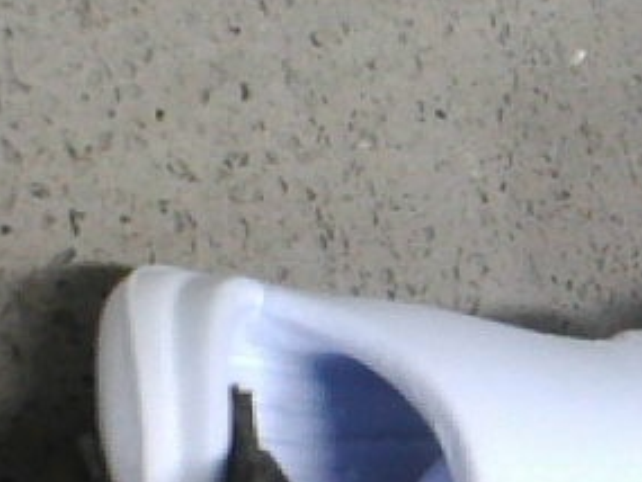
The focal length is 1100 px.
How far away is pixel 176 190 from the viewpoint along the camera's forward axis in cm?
16.2

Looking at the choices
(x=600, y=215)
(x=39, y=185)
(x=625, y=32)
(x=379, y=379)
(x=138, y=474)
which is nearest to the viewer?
(x=138, y=474)

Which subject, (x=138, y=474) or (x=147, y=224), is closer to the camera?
(x=138, y=474)

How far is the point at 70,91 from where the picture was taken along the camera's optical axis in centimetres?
15.2

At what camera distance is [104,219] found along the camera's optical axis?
0.15 m

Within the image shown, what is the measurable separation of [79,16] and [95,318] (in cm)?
4.4

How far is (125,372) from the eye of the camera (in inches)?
4.93

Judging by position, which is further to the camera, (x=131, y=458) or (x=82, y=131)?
(x=82, y=131)

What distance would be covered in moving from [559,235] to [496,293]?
28 mm

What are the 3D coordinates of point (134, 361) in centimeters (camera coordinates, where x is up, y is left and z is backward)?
(-1.4, 2.2, -12.6)

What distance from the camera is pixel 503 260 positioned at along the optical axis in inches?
8.56

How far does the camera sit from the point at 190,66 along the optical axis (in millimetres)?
170

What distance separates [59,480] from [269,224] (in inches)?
2.88

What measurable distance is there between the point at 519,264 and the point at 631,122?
64 millimetres

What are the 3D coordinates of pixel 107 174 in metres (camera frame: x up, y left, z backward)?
(0.009, 0.030, -0.153)

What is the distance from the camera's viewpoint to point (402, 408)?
0.17 meters

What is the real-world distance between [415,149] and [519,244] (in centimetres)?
3.2

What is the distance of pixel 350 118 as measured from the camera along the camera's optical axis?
195 mm

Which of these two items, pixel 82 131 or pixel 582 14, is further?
pixel 582 14

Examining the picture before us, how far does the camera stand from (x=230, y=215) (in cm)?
16.9

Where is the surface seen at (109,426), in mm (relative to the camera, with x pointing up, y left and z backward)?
(-21, 23, -120)

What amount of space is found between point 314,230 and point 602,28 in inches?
4.64

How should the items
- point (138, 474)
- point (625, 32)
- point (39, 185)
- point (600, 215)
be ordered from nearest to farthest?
point (138, 474) → point (39, 185) → point (600, 215) → point (625, 32)
